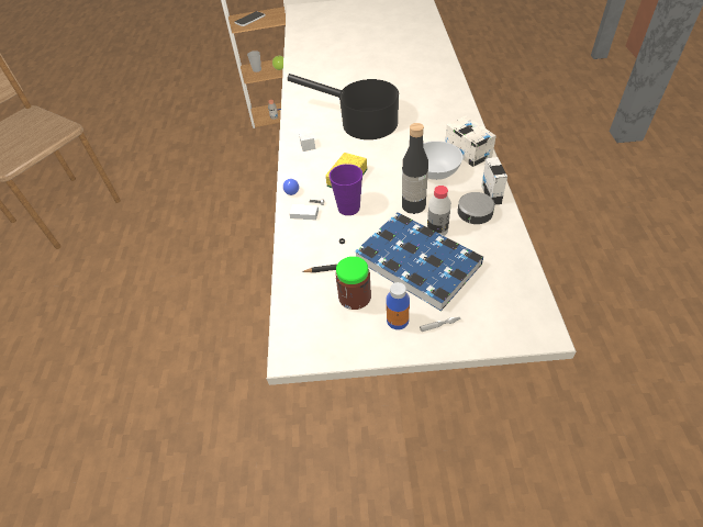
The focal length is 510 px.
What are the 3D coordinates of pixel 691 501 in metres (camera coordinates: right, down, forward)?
(1.061, 0.742, 1.581)

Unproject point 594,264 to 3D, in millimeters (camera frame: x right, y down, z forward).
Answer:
(1064, 2, 2216)

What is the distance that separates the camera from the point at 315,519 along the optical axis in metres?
1.617

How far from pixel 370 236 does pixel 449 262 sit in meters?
0.192

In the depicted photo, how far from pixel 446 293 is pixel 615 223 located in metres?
1.691

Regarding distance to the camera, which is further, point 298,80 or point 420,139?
point 298,80

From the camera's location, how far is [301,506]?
1.645m

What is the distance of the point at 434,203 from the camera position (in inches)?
44.38

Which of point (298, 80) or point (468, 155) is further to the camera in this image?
point (298, 80)

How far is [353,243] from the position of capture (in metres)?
1.199

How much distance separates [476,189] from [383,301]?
16.67 inches

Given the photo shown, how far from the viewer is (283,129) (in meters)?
1.523

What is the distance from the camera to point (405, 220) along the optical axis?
119.8 centimetres

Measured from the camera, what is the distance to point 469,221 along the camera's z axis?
120.5 cm

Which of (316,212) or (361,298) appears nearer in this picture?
(361,298)

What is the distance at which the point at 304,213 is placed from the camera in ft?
4.095

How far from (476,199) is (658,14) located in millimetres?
1812

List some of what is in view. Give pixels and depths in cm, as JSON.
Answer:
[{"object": "pot", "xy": [363, 100], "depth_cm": 154.1}, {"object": "box", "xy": [494, 180], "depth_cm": 119.0}, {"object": "bottle", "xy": [439, 211], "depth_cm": 113.0}, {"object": "block", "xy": [303, 212], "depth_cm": 125.1}]
